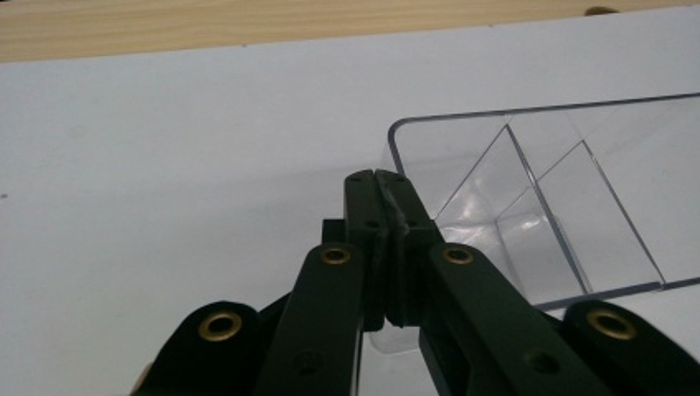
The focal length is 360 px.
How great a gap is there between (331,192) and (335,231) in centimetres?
12.0

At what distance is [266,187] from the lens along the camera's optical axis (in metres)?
0.21

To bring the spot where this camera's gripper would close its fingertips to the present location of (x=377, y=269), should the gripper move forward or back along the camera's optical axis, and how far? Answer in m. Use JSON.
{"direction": "back", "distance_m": 0.028}

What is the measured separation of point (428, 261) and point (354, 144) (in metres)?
0.16

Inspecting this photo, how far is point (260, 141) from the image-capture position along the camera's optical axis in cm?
22.4

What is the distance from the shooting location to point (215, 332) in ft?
0.19

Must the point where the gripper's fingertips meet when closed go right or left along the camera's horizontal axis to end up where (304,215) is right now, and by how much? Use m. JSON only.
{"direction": "left", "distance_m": 0.035}

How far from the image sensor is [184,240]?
19.1 centimetres

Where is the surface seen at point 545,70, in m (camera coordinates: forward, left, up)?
(0.275, -0.151, 0.099)

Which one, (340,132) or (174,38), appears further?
(174,38)

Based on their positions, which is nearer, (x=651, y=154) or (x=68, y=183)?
(x=68, y=183)

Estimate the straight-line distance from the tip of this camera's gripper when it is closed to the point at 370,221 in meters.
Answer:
0.03

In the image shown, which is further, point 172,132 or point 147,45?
point 147,45

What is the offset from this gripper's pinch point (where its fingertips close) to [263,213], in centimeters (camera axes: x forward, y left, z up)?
(8.9, 5.9, -0.1)

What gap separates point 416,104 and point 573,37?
163 mm

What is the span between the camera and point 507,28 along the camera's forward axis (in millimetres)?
294

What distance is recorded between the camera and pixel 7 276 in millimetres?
175

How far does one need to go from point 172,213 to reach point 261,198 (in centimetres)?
4.9

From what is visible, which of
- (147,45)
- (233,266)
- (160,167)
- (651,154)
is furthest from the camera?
(147,45)

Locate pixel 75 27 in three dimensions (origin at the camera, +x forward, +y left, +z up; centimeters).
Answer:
(28.0, 21.6, 13.5)

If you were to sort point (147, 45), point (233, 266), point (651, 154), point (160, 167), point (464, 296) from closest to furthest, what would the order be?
point (464, 296) < point (233, 266) < point (160, 167) < point (651, 154) < point (147, 45)

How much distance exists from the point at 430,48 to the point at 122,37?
24.0 centimetres

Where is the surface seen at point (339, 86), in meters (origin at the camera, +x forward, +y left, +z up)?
(0.250, 0.008, 0.078)

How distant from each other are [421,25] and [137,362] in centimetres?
31.9

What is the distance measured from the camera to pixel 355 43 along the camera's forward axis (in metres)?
0.27

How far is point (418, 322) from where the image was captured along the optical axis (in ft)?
0.27

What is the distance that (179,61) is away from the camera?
0.25 m
